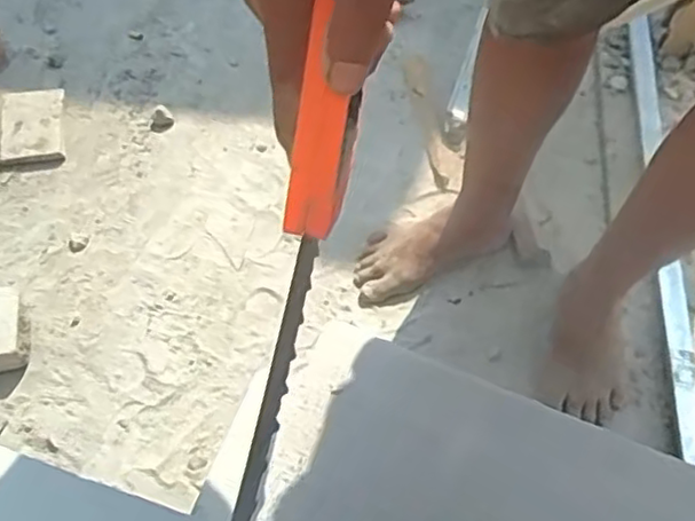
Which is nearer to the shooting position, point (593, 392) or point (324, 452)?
point (324, 452)

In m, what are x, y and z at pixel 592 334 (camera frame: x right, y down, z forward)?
(0.289, 0.088, 0.927)

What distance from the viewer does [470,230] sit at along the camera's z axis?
980mm

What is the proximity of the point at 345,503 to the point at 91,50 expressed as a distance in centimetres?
104.3

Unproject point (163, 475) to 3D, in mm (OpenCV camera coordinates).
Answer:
(-229, 268, 905)

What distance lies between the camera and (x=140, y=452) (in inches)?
36.32

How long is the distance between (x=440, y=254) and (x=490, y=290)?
90 mm

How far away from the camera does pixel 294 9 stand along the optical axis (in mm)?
326

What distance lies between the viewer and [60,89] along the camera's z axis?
120.3cm

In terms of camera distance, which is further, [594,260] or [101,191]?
[101,191]

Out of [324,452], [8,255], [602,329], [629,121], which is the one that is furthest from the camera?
[629,121]

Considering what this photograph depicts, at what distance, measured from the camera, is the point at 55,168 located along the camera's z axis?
3.704 feet

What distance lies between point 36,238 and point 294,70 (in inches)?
33.98

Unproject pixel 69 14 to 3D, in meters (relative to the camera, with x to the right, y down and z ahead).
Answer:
(-0.512, -0.454, 1.314)

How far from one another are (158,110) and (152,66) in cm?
10.6

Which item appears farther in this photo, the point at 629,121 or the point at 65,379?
the point at 629,121

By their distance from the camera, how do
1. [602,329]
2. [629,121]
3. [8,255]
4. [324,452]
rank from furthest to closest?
[629,121], [8,255], [602,329], [324,452]

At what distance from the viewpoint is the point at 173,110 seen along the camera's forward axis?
1.212m

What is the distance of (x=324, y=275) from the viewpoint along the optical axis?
106.0cm

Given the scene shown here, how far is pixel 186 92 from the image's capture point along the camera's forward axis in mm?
1237

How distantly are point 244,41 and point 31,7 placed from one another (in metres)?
0.422

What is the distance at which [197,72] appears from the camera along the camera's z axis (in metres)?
1.253

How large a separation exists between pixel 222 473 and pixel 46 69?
36.64 inches
